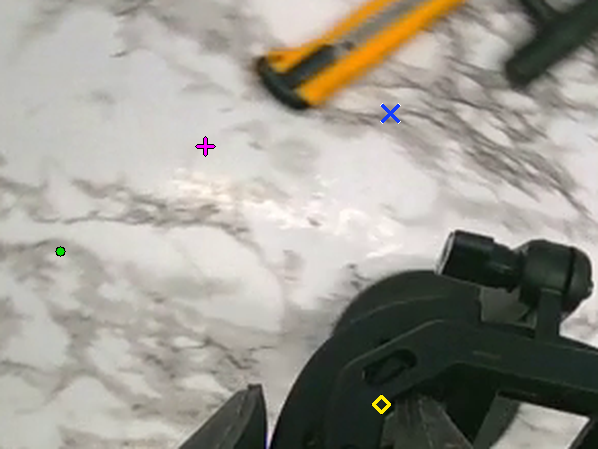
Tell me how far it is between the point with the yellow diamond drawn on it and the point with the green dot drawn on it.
35.9 cm
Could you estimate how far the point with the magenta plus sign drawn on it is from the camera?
46.8 cm
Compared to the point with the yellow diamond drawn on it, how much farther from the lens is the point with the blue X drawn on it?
32.3 cm
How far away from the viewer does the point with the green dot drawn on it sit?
46.7 cm
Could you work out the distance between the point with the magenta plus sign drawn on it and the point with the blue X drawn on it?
10.6 cm
